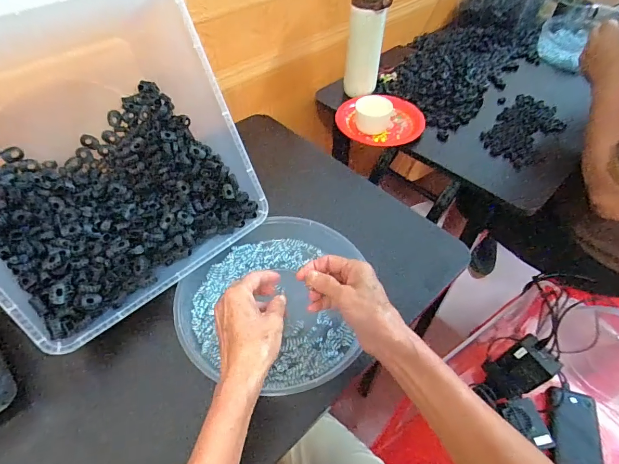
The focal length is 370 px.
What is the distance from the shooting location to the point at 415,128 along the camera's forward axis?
0.71 meters

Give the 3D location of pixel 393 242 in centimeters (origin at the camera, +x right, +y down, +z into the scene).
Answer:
(14.7, 1.8, 64.4)

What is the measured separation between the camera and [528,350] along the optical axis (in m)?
0.65

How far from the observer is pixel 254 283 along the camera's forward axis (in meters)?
0.38

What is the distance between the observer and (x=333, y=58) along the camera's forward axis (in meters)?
0.80

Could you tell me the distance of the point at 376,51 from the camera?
71.4 cm

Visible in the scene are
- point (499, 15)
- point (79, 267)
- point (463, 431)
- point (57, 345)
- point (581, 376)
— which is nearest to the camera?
point (463, 431)

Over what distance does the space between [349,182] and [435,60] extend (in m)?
0.39

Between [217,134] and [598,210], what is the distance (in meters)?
0.63

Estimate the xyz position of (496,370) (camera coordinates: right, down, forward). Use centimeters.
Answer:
(34.9, 25.8, 68.8)

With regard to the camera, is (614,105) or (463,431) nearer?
(463,431)

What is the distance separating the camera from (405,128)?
2.372ft

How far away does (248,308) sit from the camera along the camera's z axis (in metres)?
0.34

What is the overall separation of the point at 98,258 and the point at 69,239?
0.04m

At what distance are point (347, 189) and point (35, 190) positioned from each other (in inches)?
18.58

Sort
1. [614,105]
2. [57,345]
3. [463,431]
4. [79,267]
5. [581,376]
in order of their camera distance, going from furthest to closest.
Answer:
[581,376], [614,105], [79,267], [57,345], [463,431]

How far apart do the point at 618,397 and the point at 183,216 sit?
784 millimetres

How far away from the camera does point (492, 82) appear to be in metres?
0.83

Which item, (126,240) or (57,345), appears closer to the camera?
(57,345)

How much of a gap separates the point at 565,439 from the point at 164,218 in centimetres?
71.8

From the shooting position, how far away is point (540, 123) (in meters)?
0.73

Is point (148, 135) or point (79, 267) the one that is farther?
point (148, 135)

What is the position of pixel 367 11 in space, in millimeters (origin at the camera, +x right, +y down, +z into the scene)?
(103, -392, 655)
